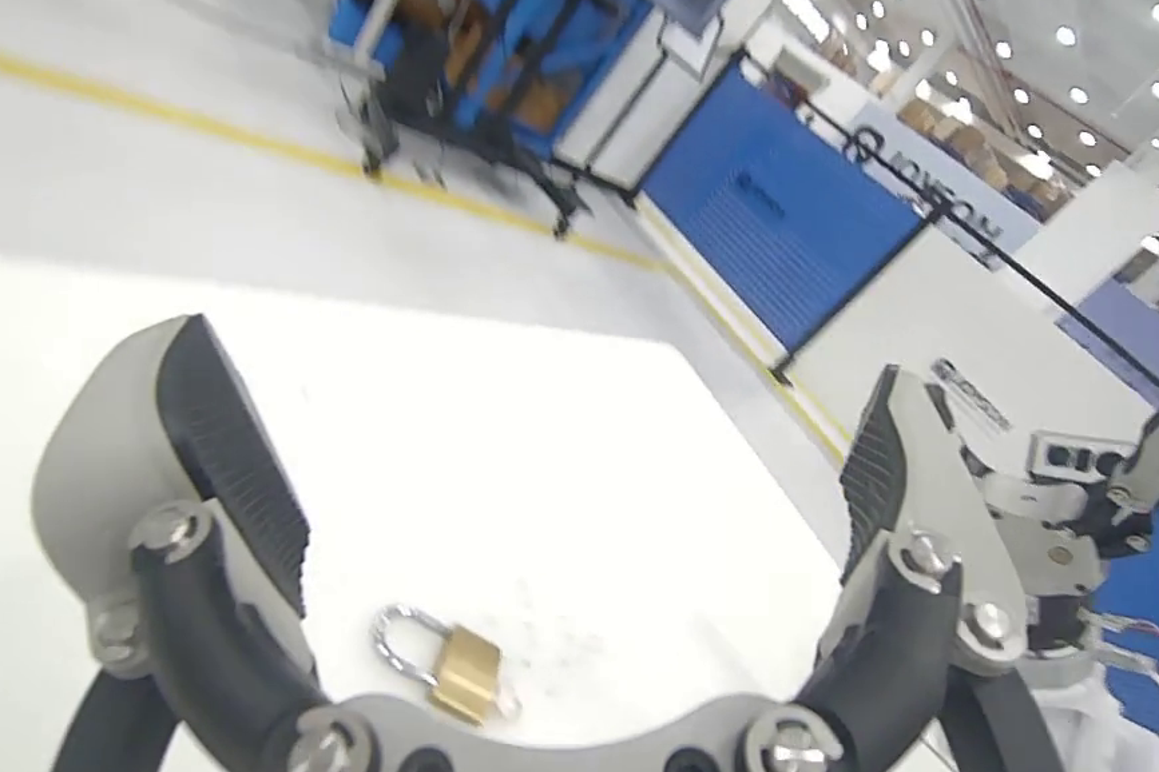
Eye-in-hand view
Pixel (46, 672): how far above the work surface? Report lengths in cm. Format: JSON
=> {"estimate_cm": 0}
